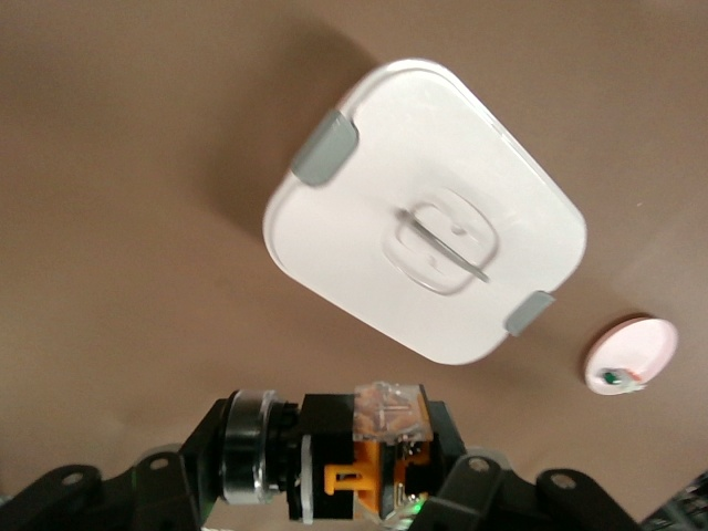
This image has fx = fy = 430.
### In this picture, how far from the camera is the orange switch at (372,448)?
122 mm

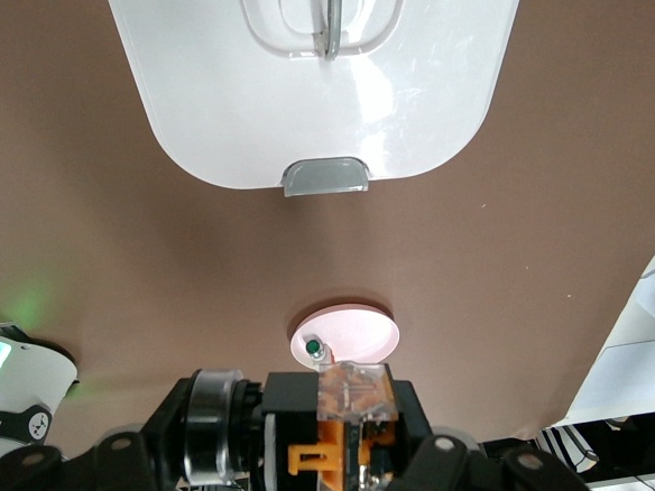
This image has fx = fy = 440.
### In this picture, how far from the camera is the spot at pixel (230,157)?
310 mm

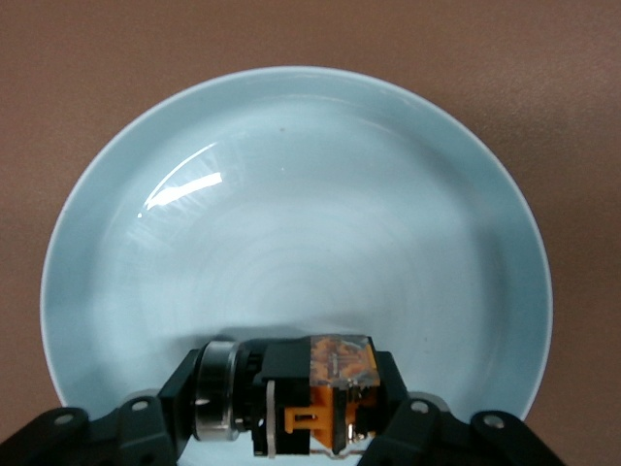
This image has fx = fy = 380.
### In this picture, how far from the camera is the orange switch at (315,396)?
123 mm

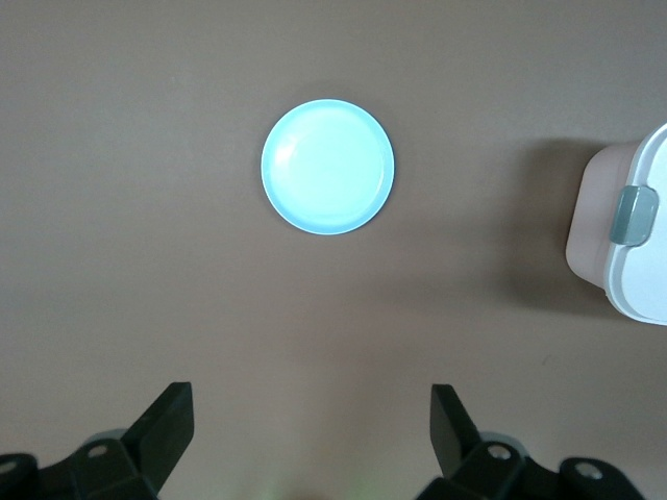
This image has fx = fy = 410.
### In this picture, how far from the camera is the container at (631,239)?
443 mm

